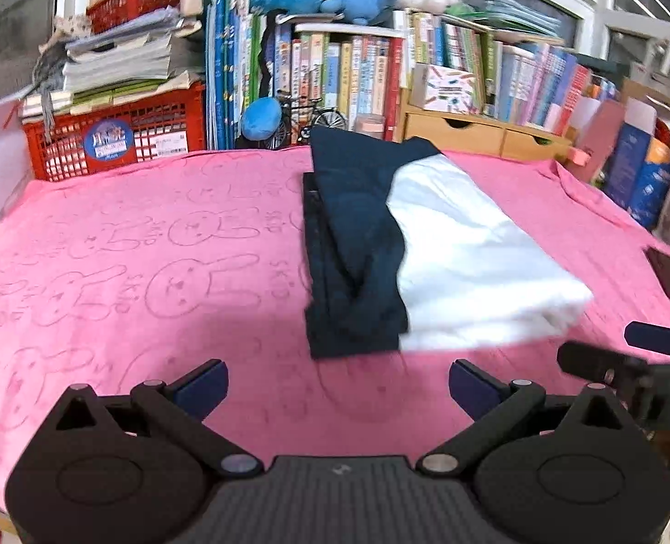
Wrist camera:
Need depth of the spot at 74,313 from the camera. 22.5 centimetres
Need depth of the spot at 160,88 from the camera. 38.8 centimetres
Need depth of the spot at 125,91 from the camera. 37.5 centimetres
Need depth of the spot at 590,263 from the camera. 35.3 centimetres
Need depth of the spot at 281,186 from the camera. 44.1 centimetres
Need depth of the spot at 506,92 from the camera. 61.0 centimetres
